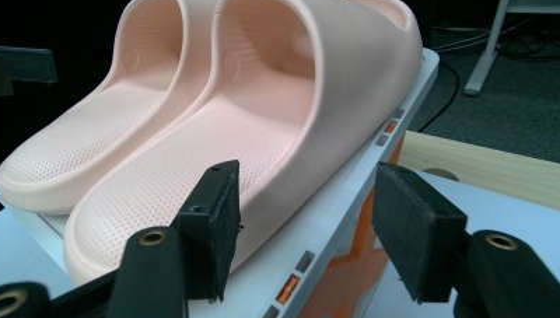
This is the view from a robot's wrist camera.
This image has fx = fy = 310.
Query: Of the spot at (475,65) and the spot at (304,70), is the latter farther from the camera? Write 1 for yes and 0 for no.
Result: 0
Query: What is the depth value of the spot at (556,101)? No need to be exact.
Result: around 135 cm
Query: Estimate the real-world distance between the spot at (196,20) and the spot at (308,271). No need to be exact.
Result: around 16 cm
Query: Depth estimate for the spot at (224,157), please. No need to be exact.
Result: around 15 cm
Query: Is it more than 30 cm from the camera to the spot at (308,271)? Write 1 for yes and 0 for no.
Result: 0
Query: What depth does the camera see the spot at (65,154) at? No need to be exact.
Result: around 17 cm
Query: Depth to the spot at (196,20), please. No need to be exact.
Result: around 19 cm
